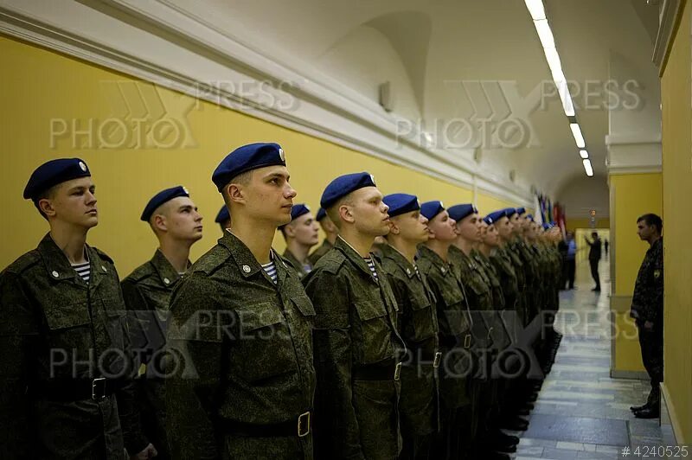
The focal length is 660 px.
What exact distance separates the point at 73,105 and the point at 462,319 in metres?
2.69

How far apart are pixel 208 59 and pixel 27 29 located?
1560mm

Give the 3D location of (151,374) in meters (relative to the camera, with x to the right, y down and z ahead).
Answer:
(-0.96, 0.71, 3.24)

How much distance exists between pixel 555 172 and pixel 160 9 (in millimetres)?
18644

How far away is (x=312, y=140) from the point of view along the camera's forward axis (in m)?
6.24

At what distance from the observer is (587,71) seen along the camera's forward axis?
9062 mm

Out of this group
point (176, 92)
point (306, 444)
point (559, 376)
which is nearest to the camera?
point (306, 444)

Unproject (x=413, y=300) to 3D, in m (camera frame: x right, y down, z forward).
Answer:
(0.37, 0.38, 3.57)

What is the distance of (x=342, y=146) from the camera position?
7.02 m

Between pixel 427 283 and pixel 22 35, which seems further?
pixel 427 283

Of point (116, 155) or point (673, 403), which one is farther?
point (116, 155)

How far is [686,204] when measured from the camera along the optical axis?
2434 mm

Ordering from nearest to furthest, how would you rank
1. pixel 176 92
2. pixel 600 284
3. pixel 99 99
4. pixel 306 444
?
1. pixel 306 444
2. pixel 99 99
3. pixel 176 92
4. pixel 600 284

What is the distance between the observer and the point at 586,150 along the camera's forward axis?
1677cm

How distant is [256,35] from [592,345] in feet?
25.5

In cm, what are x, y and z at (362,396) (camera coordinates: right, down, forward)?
(7, 73, 288)

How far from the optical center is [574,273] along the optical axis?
19.8 meters

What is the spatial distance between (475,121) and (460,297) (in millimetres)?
7279

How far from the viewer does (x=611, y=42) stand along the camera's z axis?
7.66 meters

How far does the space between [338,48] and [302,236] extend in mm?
2593

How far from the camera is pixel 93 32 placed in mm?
3477

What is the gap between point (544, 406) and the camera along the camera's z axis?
670 cm

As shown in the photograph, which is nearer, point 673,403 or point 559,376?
point 673,403
